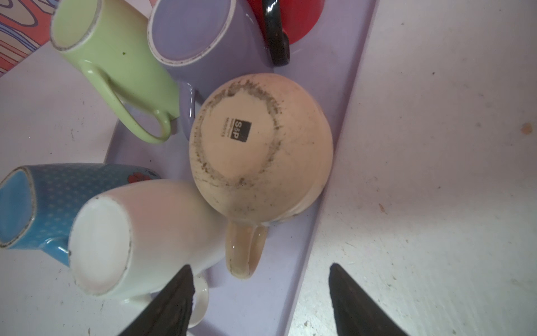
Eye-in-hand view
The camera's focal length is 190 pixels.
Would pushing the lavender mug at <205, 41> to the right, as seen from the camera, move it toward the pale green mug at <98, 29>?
No.

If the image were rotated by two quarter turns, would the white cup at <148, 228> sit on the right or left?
Right.

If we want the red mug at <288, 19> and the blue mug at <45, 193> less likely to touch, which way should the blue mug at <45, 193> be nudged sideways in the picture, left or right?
Left.

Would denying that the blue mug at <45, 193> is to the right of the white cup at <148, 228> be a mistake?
No.

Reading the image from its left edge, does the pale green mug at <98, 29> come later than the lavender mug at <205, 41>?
No.

